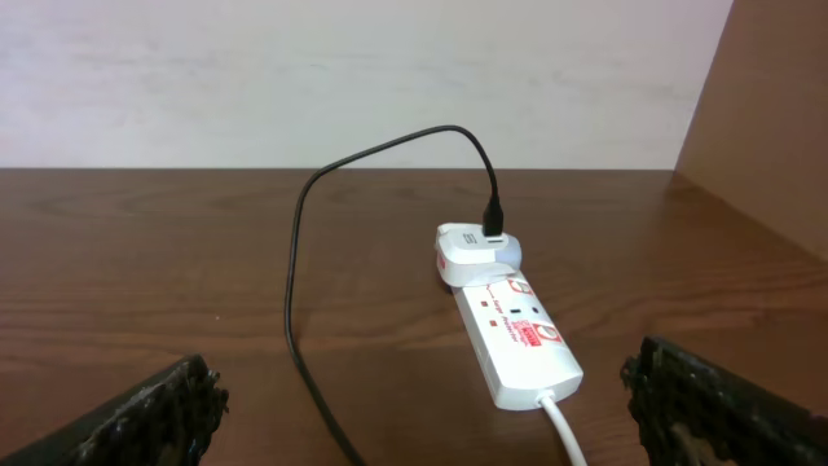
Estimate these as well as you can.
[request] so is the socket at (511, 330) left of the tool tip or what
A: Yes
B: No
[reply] B
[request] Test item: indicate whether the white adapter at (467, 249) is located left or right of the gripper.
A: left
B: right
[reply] B
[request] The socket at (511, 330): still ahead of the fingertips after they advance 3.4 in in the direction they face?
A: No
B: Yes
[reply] B
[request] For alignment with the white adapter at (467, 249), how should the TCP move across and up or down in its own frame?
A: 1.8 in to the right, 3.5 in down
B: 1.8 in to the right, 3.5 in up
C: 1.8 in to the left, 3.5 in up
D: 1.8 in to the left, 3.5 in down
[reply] A
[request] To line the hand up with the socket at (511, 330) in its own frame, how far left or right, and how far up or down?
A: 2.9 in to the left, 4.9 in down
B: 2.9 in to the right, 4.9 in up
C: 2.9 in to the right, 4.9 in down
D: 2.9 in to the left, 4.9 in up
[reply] C
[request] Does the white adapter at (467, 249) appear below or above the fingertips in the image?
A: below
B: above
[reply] B
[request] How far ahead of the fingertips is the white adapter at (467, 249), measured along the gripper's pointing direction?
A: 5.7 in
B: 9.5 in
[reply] B
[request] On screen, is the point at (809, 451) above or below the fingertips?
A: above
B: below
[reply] B
